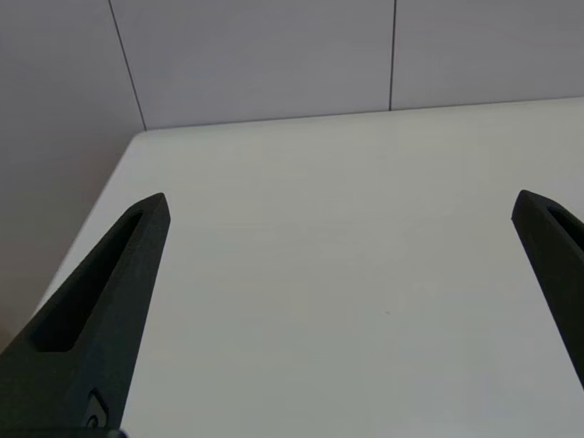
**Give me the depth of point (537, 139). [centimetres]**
Approx. 63.5 cm

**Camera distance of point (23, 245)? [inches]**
Approx. 35.5 in

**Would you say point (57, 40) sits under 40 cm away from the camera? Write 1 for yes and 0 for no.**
0

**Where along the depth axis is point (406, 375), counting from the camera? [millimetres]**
Approx. 344 mm

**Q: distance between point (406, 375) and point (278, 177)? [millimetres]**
Approx. 328 mm

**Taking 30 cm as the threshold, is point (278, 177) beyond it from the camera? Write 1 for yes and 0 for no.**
1

